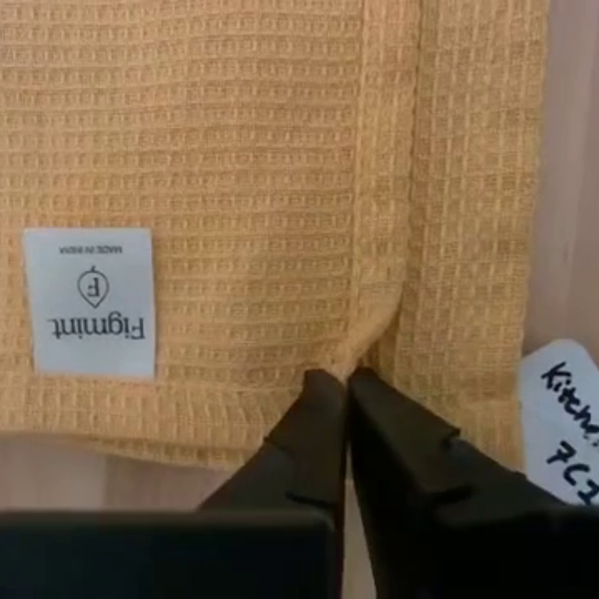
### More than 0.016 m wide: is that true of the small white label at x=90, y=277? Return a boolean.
True

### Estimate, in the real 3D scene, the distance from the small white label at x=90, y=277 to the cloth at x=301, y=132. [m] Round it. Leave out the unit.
0.06

